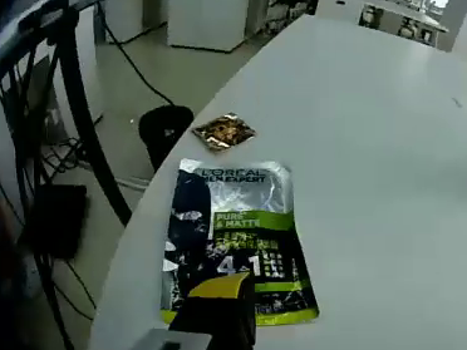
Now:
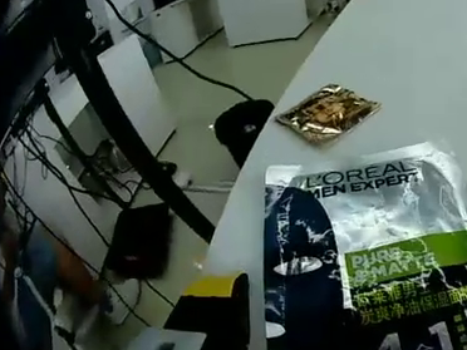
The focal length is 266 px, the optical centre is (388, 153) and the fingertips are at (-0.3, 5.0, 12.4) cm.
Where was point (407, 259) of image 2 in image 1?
[245, 220]
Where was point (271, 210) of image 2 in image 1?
[179, 184]
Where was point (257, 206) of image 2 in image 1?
[172, 179]
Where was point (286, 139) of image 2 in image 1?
[196, 144]
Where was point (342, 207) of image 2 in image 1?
[218, 188]
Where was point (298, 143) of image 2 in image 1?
[202, 148]
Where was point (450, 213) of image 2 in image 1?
[276, 203]
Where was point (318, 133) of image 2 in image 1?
[215, 145]
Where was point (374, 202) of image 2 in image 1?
[236, 189]
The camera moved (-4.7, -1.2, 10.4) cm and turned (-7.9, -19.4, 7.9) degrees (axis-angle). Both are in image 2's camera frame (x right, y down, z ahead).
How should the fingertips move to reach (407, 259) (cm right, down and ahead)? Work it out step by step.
Match in image 1: (245, 220)
Lens distortion: too large to triangulate
Depth ≈ 11.5 cm
Right of the camera ≈ 0.9 cm
Down from the camera ≈ 4.9 cm
From the fingertips = (right, down, depth) - fingertips = (0.9, 4.9, 11.5) - (-0.3, 5.0, 12.4) = (1.2, -0.1, -0.9) cm
Between the fingers? yes
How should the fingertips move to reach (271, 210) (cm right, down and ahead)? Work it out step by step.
Match in image 1: (179, 184)
Lens distortion: too large to triangulate
Depth ≈ 13.4 cm
Right of the camera ≈ -6.4 cm
Down from the camera ≈ 3.1 cm
From the fingertips = (right, down, depth) - fingertips = (-6.4, 3.1, 13.4) - (-0.3, 5.0, 12.4) = (-6.1, -1.9, 1.0) cm
Between the fingers? no
